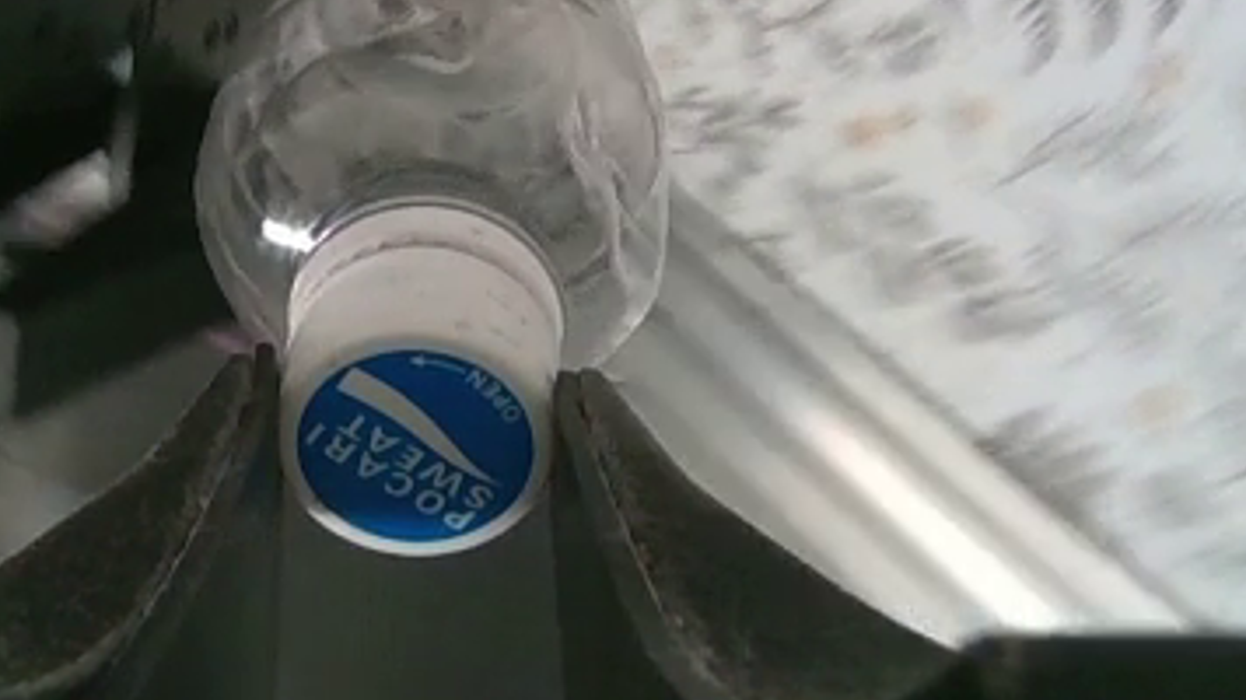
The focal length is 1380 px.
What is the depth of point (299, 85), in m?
0.176
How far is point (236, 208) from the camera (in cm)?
18.2
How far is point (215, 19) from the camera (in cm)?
24.3
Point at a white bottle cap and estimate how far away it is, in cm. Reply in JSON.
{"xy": [428, 316], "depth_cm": 13.0}
